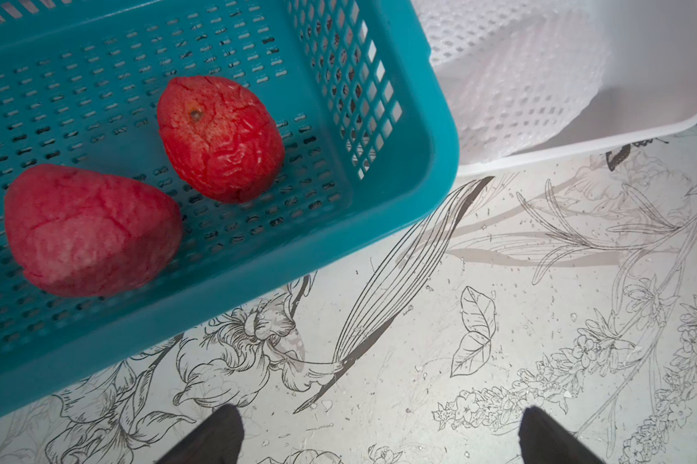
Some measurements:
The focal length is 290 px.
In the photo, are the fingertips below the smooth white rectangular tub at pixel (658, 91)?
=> Yes.
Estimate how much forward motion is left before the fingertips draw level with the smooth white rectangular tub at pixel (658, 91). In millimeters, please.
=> Estimated 195 mm.
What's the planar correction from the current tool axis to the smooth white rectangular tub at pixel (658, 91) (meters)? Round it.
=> The gripper should go 0.21 m right and 0.09 m up.
